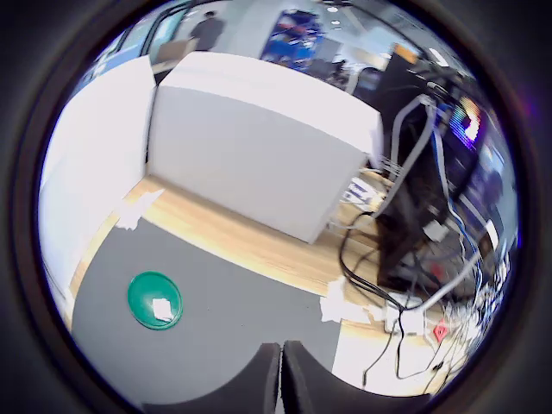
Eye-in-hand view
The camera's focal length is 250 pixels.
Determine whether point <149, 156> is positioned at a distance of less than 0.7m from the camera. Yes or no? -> yes
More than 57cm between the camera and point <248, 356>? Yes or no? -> no
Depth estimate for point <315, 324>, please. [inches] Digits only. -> 12.0
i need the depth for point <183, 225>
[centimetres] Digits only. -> 36.2
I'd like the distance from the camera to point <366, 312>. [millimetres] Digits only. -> 338
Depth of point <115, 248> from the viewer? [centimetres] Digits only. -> 28.0
